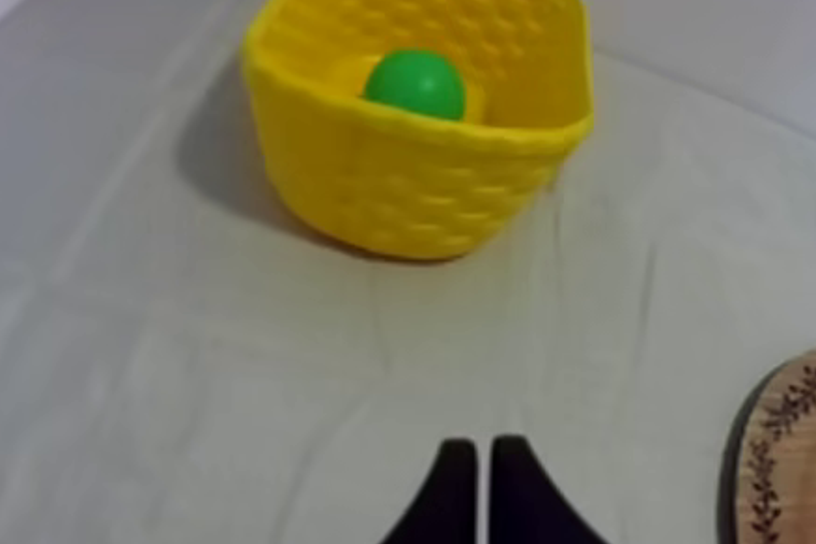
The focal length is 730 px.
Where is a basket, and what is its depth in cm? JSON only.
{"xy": [408, 172], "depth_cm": 36.6}
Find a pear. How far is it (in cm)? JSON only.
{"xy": [415, 85], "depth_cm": 43.2}
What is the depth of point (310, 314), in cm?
40.4
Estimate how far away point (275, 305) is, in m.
0.403
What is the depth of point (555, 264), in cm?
47.3
